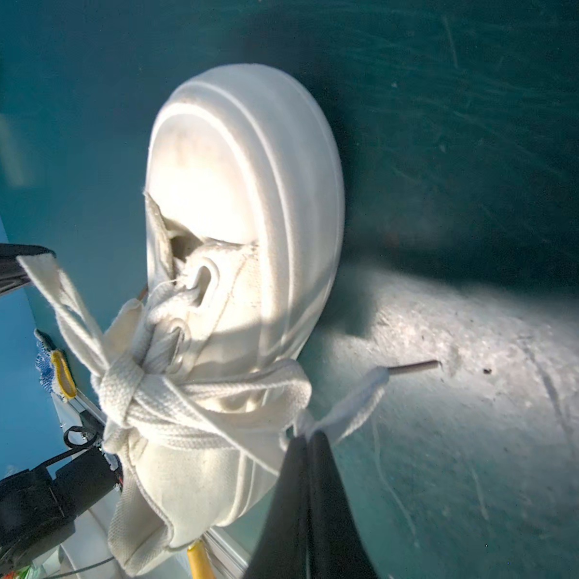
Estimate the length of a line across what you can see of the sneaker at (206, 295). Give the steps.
True size ~ 18.4 cm
Edge pixels: (153, 127), (268, 489)
Size in the image = sqrt((268 - 153)**2 + (489 - 127)**2) = 380 px
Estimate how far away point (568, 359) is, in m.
0.10
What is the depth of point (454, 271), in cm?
11.9
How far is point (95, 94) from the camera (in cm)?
23.7
